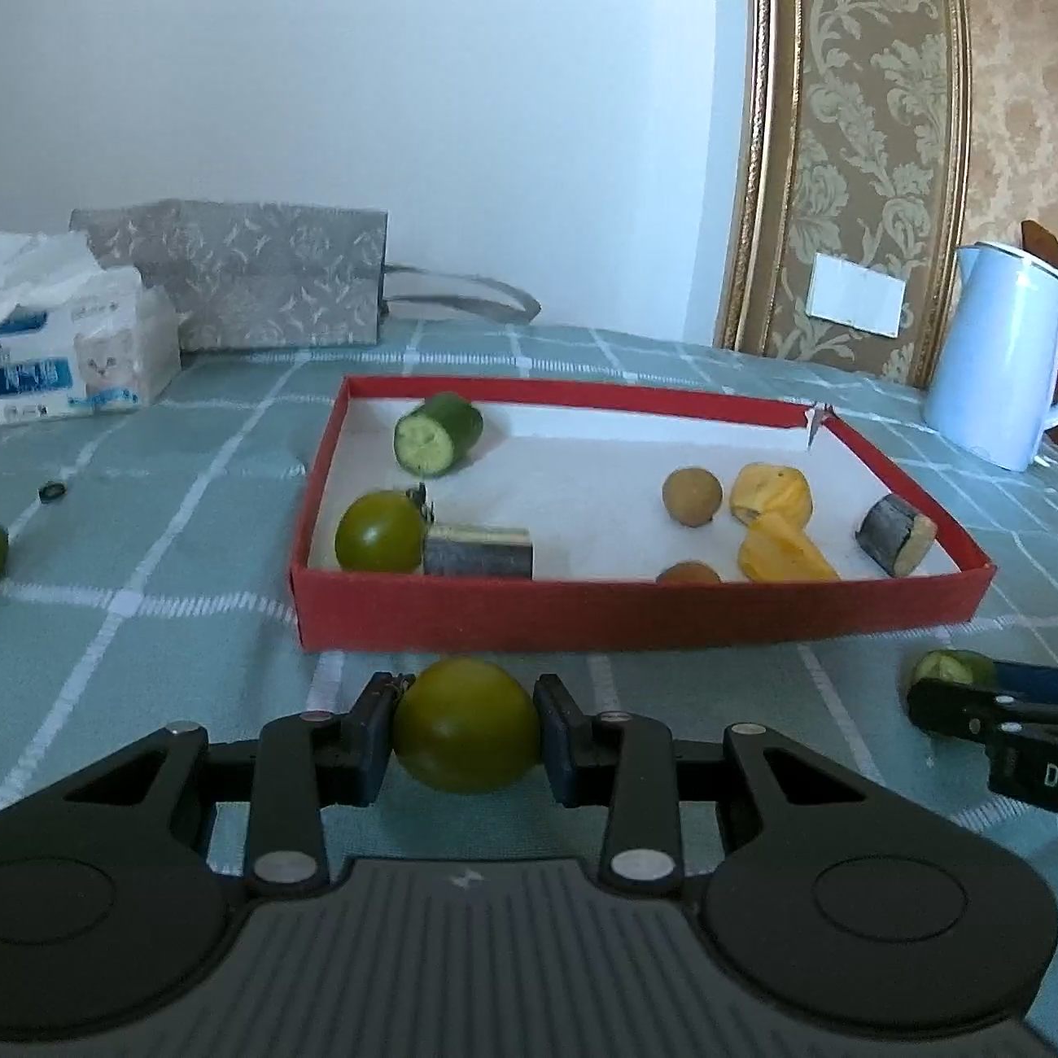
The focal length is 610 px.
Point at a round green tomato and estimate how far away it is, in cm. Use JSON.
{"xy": [465, 723], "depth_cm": 12.6}
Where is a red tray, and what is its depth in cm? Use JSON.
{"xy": [635, 611], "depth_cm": 19.4}
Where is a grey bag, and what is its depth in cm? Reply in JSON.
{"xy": [242, 276], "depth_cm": 44.7}
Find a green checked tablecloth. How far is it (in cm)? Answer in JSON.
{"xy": [146, 652], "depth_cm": 18.8}
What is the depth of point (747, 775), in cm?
7.7
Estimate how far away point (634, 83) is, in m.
0.61
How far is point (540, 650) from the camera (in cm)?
20.2
